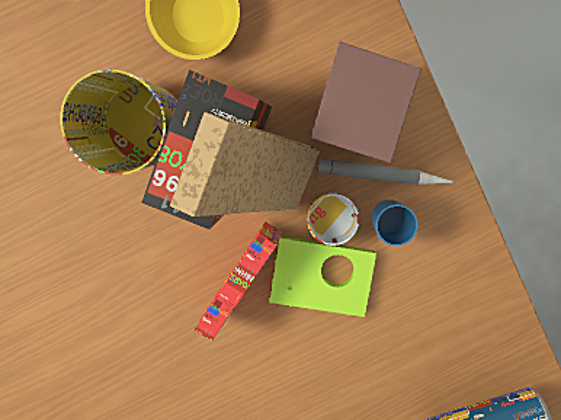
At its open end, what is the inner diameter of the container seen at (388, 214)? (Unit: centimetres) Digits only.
3.5
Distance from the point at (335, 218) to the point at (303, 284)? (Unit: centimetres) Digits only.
7.3
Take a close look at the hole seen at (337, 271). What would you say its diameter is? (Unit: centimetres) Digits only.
3.4
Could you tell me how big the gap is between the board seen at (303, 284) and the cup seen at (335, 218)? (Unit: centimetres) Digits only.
0.6
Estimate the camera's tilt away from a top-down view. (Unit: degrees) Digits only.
8
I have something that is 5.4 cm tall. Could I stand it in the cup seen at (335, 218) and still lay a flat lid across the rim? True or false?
false
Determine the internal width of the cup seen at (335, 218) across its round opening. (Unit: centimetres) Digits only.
4.6
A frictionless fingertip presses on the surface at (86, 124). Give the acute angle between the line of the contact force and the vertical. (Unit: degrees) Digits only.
88
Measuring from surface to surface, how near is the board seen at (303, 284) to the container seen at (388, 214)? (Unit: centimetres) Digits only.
2.0
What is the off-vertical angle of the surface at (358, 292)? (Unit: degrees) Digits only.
90
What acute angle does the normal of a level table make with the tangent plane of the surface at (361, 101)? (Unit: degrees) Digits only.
90
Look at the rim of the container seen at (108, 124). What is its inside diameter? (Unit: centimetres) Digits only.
7.9
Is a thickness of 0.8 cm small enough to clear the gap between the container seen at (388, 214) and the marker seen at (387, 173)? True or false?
true
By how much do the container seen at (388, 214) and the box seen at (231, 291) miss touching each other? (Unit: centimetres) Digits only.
9.0
